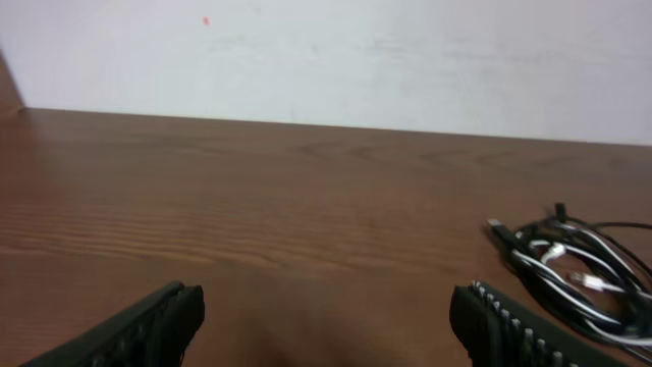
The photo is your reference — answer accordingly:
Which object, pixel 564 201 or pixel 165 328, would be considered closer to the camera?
pixel 165 328

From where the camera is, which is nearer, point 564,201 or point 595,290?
point 595,290

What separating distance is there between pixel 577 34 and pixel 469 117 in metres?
0.204

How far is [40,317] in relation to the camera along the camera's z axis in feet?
0.856

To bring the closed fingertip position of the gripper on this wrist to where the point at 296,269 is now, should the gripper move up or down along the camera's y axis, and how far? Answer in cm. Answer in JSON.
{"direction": "down", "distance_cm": 4.9}

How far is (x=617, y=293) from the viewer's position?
0.311m

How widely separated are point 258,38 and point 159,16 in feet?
0.521

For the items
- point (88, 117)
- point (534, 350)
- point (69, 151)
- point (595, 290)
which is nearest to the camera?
point (534, 350)

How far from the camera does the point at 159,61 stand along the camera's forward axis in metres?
0.560

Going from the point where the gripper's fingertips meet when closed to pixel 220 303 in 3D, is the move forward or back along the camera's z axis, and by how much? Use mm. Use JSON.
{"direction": "forward", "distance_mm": 188}

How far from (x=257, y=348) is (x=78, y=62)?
59.0 centimetres

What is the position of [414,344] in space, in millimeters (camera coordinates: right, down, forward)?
(68, 128, 263)

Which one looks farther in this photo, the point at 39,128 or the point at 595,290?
the point at 39,128

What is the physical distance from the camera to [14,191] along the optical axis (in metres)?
0.395

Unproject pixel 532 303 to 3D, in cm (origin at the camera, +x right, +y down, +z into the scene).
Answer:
(18.9, 11.1, 30.4)

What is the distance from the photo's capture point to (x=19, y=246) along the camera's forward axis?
0.322 metres

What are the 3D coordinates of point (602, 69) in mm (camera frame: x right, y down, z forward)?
(471, -196, 563)

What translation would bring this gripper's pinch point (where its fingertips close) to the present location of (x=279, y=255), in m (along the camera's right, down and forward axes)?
(-0.048, 0.038, 0.239)

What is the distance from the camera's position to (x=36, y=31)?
21.16 inches

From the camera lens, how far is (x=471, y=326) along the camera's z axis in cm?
9.3

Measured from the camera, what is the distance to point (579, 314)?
0.276 m

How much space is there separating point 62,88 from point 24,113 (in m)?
0.080

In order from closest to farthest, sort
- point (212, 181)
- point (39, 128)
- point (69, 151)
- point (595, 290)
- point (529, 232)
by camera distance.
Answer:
1. point (595, 290)
2. point (529, 232)
3. point (212, 181)
4. point (69, 151)
5. point (39, 128)

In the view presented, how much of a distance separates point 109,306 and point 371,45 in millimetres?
496

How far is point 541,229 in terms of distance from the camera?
14.99 inches

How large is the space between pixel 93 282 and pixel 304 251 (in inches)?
7.56

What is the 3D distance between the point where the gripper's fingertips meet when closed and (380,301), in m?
0.218
